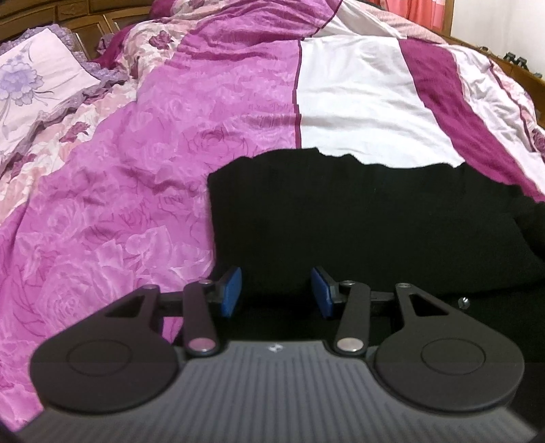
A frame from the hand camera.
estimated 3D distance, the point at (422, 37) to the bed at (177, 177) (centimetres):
119
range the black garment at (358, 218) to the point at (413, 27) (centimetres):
116
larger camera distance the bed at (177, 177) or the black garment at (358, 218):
bed
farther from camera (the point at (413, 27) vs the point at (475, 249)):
point at (413, 27)
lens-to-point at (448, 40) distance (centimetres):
151
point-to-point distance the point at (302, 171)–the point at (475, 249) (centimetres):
21
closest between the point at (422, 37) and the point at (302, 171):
point at (302, 171)
